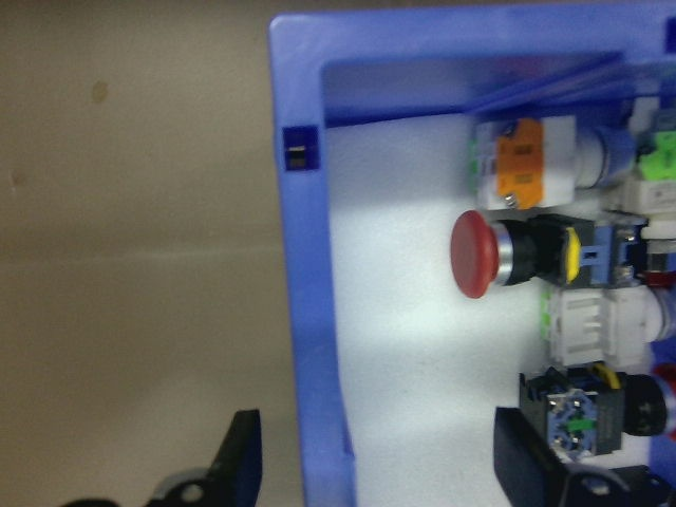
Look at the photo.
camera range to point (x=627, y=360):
22 cm
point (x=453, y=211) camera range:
23 cm
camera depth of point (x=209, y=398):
28 cm
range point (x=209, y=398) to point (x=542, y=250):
19 cm
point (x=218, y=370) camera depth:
28 cm
